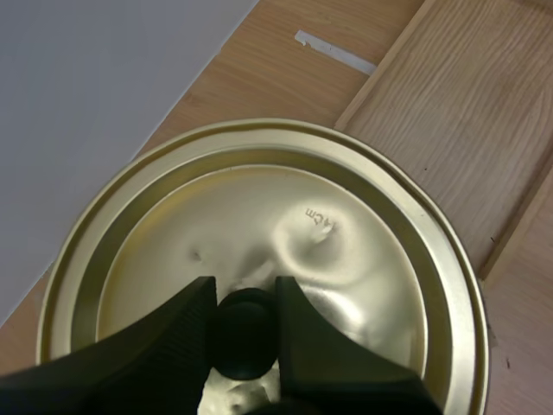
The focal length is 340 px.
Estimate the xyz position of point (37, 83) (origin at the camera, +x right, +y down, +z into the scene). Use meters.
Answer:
(-0.259, -0.127, 0.355)

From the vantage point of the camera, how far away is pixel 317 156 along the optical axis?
137 mm

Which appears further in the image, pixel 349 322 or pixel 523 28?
pixel 523 28

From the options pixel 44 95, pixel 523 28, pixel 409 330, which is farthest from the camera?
pixel 44 95

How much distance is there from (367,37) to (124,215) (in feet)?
0.92

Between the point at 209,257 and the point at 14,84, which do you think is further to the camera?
the point at 14,84

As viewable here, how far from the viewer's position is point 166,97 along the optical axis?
0.33 m

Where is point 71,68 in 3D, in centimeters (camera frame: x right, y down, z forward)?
(-22.3, -14.3, 35.5)

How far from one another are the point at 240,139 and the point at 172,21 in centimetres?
28.5

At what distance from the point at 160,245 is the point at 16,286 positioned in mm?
234

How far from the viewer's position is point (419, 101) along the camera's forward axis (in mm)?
286

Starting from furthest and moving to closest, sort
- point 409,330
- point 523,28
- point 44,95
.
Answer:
1. point 44,95
2. point 523,28
3. point 409,330

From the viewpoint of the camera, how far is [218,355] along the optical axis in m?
0.12

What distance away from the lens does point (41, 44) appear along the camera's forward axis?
369 millimetres

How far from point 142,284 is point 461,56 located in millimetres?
309

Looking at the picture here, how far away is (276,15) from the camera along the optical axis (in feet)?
1.11

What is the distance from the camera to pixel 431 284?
0.430 ft

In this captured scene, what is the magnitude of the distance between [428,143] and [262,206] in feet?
0.62

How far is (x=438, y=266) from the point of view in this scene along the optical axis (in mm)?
128

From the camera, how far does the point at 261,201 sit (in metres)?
0.14

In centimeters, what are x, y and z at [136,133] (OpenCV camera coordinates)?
(-13.7, -6.6, 32.0)

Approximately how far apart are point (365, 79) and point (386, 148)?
0.243 feet
